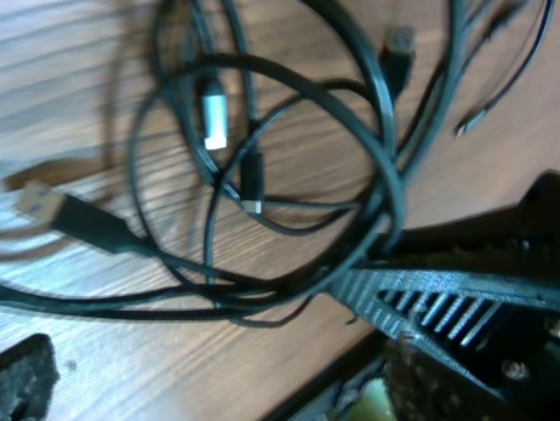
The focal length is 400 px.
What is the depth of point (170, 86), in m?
0.150
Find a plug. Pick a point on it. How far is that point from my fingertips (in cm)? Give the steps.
Where the fingertips would meet: pixel (222, 358), depth ≈ 9.5 cm
Plug: pixel (57, 210), depth ≈ 14.0 cm
Ahead = object depth - fingertip depth = 14.0 - 9.5 = 4.5 cm
Right of the fingertips ≈ -5.9 cm
Down from the fingertips ≈ -3.7 cm
Distance = √(ahead² + right² + down²) = √(4.5² + (-5.9)² + (-3.7)²) = 8.3 cm
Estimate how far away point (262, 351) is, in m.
0.328
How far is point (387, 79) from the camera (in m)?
0.224
